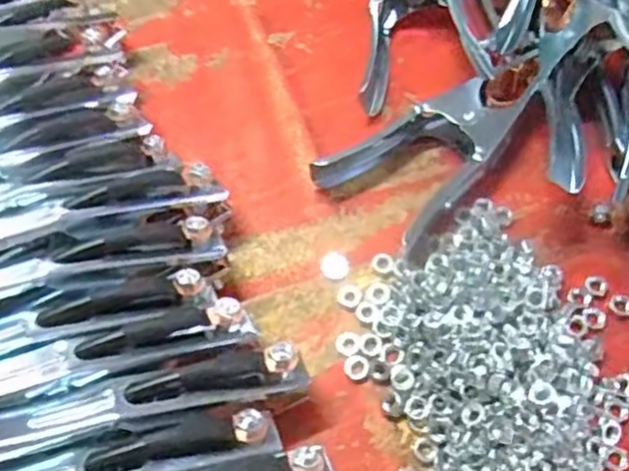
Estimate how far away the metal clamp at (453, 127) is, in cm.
41.9
